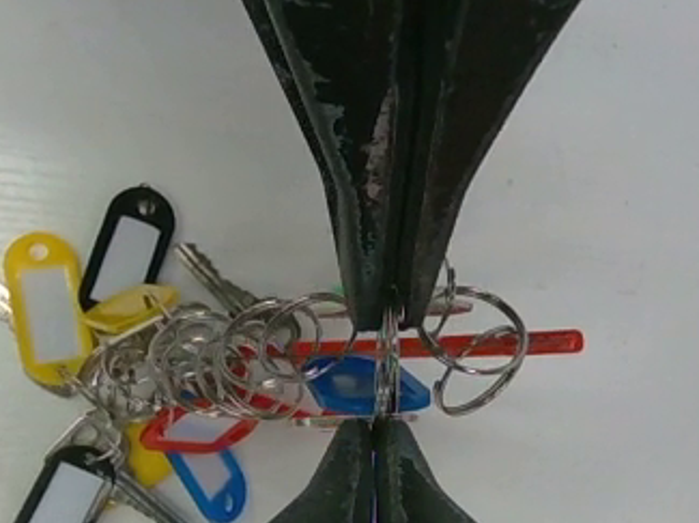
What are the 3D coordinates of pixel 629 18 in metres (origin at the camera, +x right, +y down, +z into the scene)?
(0.123, -0.106, 0.374)

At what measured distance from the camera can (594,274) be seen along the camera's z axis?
13.56 inches

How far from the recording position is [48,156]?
0.912ft

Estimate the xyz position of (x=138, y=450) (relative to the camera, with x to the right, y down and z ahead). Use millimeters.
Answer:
(-67, 61, 266)

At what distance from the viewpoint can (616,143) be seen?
360mm

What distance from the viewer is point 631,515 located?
0.331m

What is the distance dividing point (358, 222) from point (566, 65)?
0.257 metres

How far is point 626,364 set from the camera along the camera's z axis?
34.2 cm

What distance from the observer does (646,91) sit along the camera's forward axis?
370 millimetres

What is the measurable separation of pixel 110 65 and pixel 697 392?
0.268 meters

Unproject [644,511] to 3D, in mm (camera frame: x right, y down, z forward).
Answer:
(122, 103, 333)

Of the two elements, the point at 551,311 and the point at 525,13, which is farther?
the point at 551,311

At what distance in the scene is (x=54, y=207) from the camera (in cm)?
27.6

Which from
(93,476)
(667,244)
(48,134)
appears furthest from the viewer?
(667,244)

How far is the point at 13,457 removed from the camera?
258mm

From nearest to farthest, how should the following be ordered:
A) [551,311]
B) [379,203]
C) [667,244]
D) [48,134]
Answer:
[379,203], [48,134], [551,311], [667,244]

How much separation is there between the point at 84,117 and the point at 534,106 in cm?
17.5

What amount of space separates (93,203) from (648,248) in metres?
0.225

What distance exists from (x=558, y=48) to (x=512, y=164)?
0.058 metres

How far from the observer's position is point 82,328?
267mm

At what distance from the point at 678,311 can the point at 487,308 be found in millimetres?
96

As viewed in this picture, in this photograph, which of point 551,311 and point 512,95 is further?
point 551,311

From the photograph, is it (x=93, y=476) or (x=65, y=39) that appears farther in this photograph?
(x=65, y=39)
